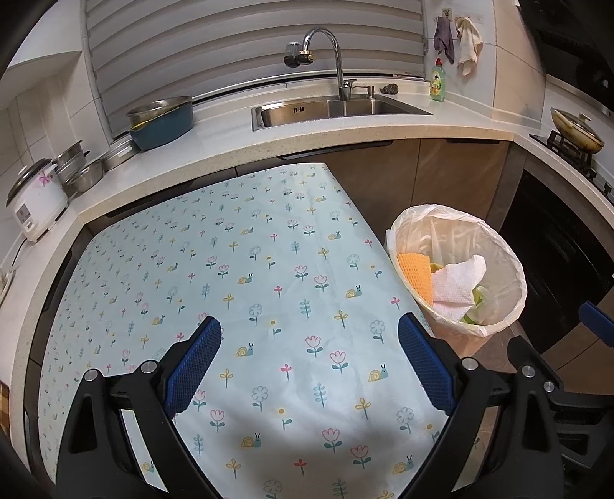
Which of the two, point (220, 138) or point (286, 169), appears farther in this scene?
point (220, 138)

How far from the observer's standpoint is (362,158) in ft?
1.894

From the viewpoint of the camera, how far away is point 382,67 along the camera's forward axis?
891 millimetres

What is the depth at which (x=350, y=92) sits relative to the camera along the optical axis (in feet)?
2.849

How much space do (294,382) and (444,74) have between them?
1.250 m

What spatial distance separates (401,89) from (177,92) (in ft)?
3.556

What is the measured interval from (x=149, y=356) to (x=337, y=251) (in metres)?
0.284

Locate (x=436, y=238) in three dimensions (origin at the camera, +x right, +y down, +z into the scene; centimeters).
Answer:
(24.8, -2.1, 41.0)

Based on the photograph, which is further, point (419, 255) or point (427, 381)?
point (419, 255)

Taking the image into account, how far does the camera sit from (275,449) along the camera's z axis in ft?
0.501

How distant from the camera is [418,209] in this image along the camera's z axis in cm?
37.0

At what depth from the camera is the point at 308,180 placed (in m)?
0.461

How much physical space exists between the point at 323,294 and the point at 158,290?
24.4 cm

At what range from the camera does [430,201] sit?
74.1 centimetres

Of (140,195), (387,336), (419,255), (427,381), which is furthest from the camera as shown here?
(140,195)

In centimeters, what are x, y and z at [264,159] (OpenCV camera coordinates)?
(-9.9, -20.7, 51.0)

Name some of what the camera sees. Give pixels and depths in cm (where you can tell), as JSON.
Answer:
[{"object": "kitchen counter", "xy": [345, 134], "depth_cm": 50.9}, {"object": "tabletop", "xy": [269, 288], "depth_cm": 28.4}, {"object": "tall faucet", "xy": [339, 67], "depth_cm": 73.6}, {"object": "blue pot", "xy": [163, 123], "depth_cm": 61.9}, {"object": "white rice cooker", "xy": [35, 200]}, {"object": "steel sink", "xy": [338, 109], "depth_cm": 88.1}]

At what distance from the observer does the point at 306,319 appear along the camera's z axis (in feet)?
0.815
